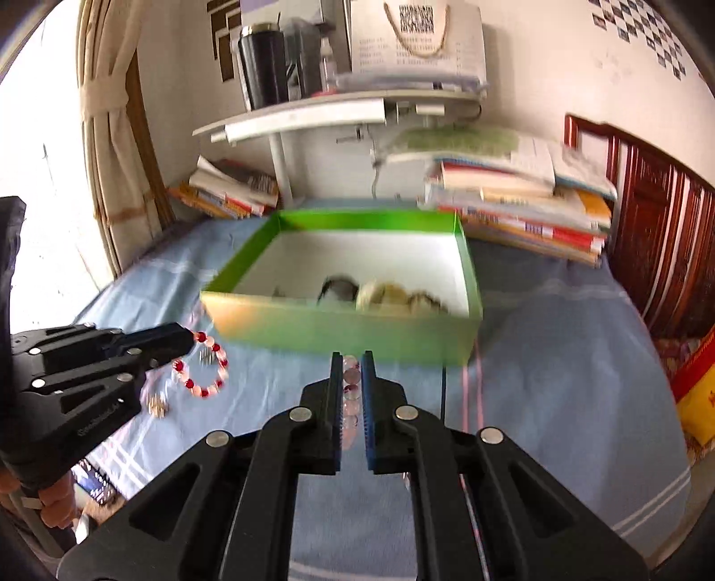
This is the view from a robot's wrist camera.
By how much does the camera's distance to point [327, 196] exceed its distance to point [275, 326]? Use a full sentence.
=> The additional distance from the camera to point [327, 196], beyond point [275, 326], is 16.8 inches.
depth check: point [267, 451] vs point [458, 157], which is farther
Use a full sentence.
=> Between point [267, 451] and point [458, 157], the more distant from the lens is point [458, 157].
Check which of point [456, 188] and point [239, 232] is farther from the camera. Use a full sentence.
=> Depth comparison of point [456, 188] and point [239, 232]: the farther is point [239, 232].
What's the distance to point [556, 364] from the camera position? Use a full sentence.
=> The distance from the camera to point [556, 364] is 8.9 inches.
